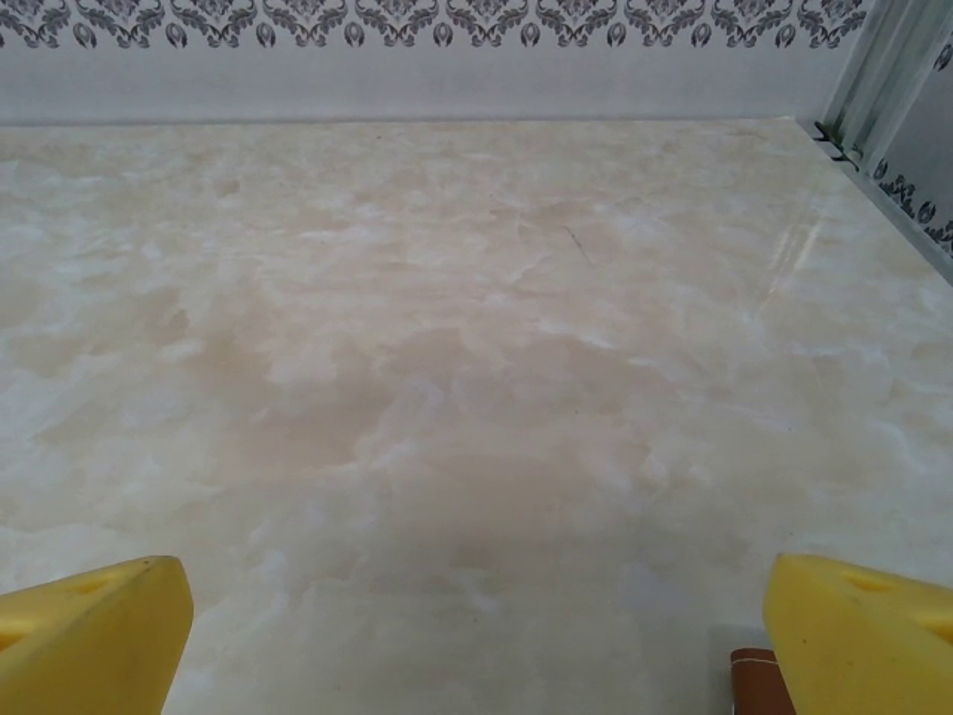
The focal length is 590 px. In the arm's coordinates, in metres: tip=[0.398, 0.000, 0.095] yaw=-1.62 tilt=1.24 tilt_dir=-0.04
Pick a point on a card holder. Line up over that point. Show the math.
Card holder: pixel (755, 682)
Where the gripper would land: below the picture
Offset right in the picture ≈ 0.073 m
Offset up in the picture ≈ 0.009 m
Picture right, in the arm's axes = (cos(yaw), sin(yaw)) = (cos(-1.62), sin(-1.62)) = (-0.049, -0.999)
Picture up, in the arm's axes = (-sin(yaw), cos(yaw)) = (0.999, -0.049)
Move = offset right · picture right + offset up · picture up = 0.073 · (-0.049, -0.999) + 0.009 · (0.999, -0.049) = (0.005, -0.073) m
Target = tip + move = (0.398, 0.000) + (0.005, -0.073) = (0.403, -0.073) m
Distance to move = √(0.005² + (-0.073)²) = 0.073 m
Lined up to begin with (within 0.02 m)? 0.073 ≥ 0.02, so no
